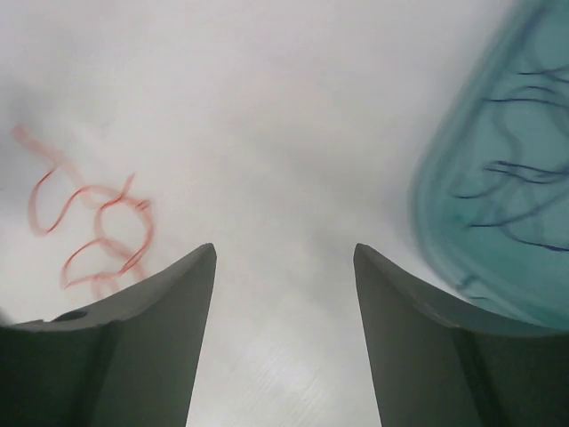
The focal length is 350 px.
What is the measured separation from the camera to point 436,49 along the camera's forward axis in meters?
0.365

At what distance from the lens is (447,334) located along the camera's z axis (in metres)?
0.067

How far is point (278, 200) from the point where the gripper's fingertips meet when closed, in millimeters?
234

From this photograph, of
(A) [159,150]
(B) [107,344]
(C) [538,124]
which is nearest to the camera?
(B) [107,344]

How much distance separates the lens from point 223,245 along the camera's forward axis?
38.7 cm

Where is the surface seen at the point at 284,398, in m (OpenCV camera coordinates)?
(-0.001, 0.186, 0.357)

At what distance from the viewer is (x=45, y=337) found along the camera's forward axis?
0.154 ft

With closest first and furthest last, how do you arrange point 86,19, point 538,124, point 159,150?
point 538,124
point 159,150
point 86,19

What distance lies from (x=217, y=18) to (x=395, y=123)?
0.251 meters

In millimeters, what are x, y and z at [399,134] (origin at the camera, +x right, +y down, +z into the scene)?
(120, -88, 363)

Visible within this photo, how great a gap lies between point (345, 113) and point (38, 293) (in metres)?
0.428

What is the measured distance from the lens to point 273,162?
38.6 centimetres

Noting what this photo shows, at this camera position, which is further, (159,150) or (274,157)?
(159,150)

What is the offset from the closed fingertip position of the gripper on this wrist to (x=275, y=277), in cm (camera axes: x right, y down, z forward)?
(-1.0, 4.5, 22.3)

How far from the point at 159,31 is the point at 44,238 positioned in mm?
299

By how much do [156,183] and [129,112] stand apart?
10.1cm

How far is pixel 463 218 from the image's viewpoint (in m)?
0.341

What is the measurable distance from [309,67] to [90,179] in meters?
0.299

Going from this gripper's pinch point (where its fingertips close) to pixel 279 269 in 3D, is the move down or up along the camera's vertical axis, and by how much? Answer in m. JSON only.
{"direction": "down", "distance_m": 0.038}

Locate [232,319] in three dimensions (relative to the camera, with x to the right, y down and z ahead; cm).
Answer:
(-5.7, 11.0, 37.6)

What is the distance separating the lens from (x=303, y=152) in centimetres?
38.1

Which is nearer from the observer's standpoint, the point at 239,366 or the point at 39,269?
the point at 239,366

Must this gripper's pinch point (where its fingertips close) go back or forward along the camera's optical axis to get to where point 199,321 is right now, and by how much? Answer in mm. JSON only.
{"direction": "back", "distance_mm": 19}

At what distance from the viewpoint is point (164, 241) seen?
0.401m

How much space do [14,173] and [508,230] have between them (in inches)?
23.18

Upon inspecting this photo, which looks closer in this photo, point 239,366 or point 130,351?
point 130,351

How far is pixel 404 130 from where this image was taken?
1.189 feet
